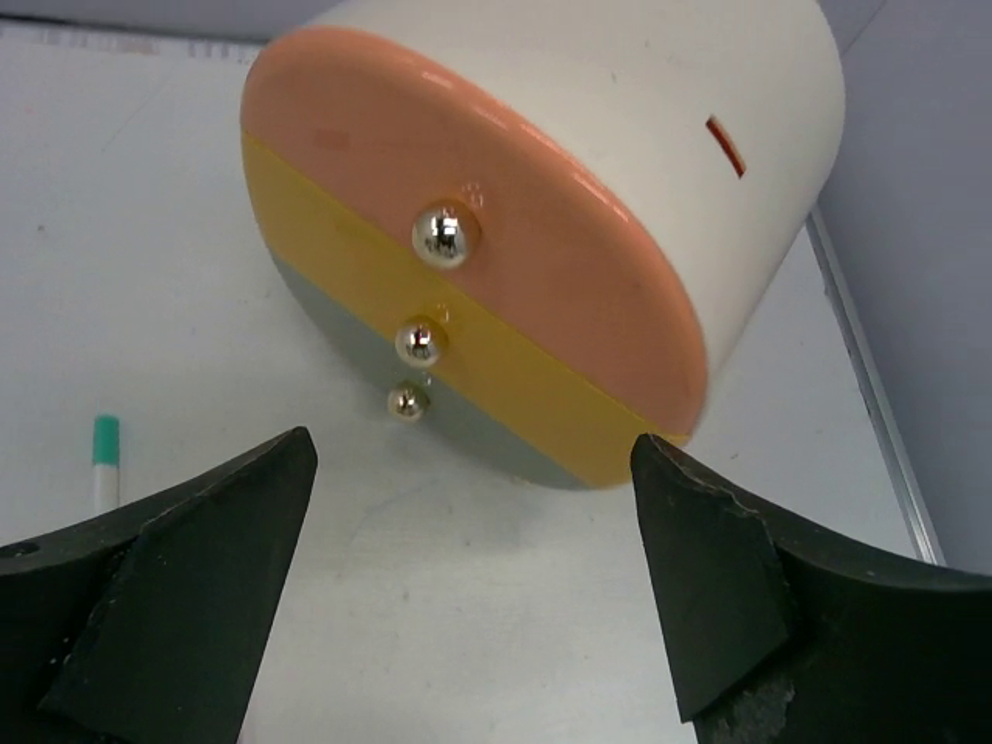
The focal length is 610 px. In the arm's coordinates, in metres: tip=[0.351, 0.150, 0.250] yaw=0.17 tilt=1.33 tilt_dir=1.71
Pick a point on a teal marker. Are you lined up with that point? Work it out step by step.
Teal marker: at (104, 425)
Going straight down, the gripper lands at: (424, 576)
Offset right in the image ≈ -0.192 m
Offset up in the image ≈ 0.077 m
Image right, in the arm's axes = (cos(yaw), sin(yaw)) = (cos(0.17), sin(0.17)) = (0.986, 0.169)
Image up, in the arm's axes = (-sin(yaw), cos(yaw)) = (-0.169, 0.986)
Move = offset right × image right + offset up × image up = -0.192 × (0.986, 0.169) + 0.077 × (-0.169, 0.986) = (-0.202, 0.043) m
Goal = tip + move = (0.351, 0.150) + (-0.202, 0.043) = (0.149, 0.193) m
Length of the move = √((-0.202)² + 0.043²) = 0.207 m
Lined up (within 0.02 m)? 0.207 ≥ 0.02, so no
